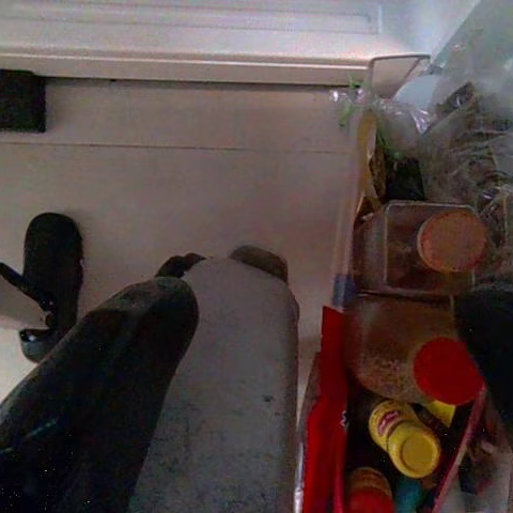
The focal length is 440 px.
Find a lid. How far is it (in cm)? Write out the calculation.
Pixel: (413, 444)
Opposite edges: (400, 469), (428, 430)
Size in the image = √((428 - 400)² + (469 - 430)²) = 48 px
Physical size ≈ 2.6 cm
Depth = focal length × physical size / size in the image = 440 × 2.6 / 48 = 23.8 cm
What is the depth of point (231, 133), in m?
0.62
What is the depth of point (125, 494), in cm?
6.9
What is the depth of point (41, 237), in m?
0.56
